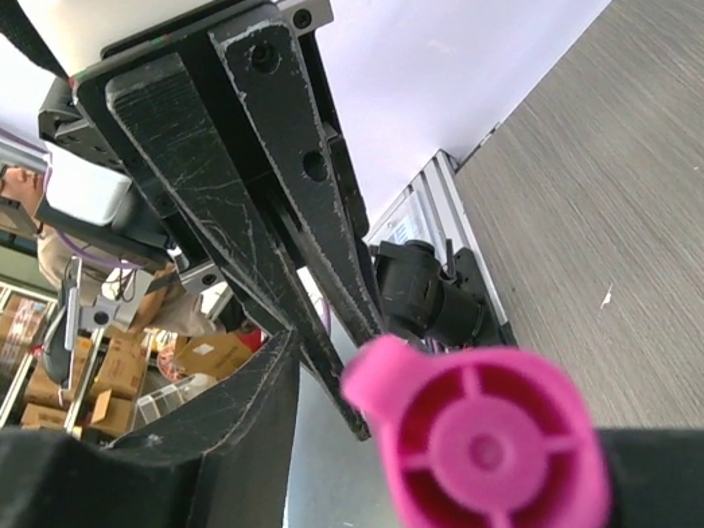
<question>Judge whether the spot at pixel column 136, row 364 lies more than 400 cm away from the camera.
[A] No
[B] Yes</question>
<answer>[A] No</answer>
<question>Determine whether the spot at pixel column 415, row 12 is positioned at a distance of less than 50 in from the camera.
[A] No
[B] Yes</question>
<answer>[B] Yes</answer>
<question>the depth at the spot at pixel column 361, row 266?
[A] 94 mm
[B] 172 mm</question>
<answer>[B] 172 mm</answer>
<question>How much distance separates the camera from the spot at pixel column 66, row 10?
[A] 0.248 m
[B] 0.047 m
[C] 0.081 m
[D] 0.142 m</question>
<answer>[D] 0.142 m</answer>
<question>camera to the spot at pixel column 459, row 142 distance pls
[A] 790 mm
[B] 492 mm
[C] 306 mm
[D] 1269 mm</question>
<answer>[A] 790 mm</answer>
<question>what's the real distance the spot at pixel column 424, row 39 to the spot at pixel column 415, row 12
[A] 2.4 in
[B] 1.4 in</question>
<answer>[B] 1.4 in</answer>
